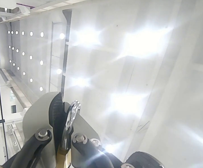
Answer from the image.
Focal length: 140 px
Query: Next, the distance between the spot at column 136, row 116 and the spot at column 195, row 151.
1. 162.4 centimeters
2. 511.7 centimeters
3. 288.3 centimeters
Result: 1
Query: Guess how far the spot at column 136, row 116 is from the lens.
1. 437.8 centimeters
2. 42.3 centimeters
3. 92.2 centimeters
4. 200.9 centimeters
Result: 1
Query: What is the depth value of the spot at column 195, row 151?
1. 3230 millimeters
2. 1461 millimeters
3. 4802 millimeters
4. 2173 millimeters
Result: 1
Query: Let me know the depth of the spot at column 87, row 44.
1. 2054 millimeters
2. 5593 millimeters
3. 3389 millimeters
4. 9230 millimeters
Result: 2
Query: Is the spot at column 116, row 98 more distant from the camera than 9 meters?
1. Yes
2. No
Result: 2
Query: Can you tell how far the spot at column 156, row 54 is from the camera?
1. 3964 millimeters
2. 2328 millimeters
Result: 1
